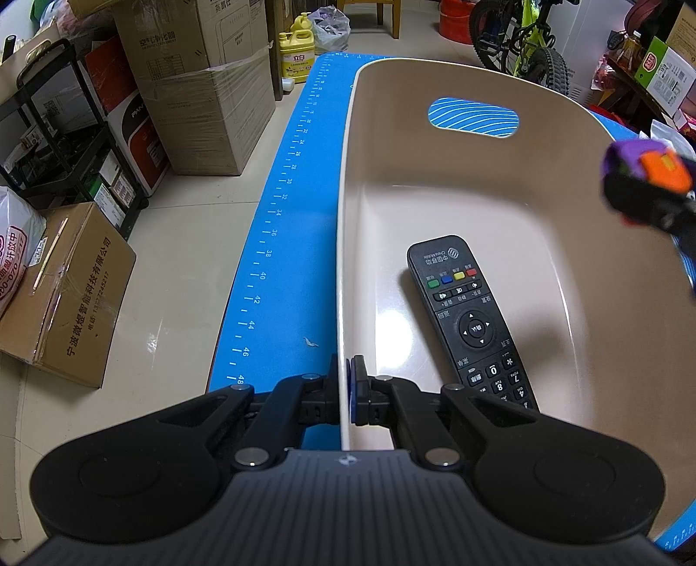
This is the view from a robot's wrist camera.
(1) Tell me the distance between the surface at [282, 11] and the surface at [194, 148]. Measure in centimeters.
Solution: Close to 76.9cm.
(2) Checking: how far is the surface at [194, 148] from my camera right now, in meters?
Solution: 0.811m from the camera.
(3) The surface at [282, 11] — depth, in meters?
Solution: It's about 0.969m away.
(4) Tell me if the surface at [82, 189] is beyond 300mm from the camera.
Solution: Yes
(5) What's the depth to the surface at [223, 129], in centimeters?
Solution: I'd estimate 74.8cm.
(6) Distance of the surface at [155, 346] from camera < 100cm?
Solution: Yes
